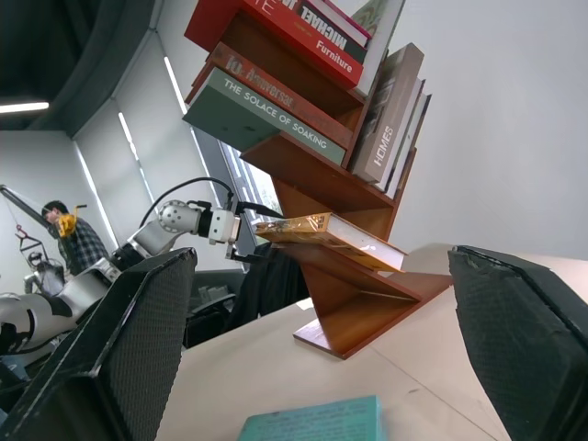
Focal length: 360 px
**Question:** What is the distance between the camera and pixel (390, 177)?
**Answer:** 584 millimetres

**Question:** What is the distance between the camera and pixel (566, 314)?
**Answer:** 63 millimetres

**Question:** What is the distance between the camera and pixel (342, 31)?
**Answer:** 546 millimetres

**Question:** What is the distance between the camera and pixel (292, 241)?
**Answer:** 580 millimetres

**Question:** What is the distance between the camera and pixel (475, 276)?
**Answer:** 87 millimetres

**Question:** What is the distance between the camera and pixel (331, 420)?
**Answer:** 353 millimetres

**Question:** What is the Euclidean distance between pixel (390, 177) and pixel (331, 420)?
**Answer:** 373 millimetres

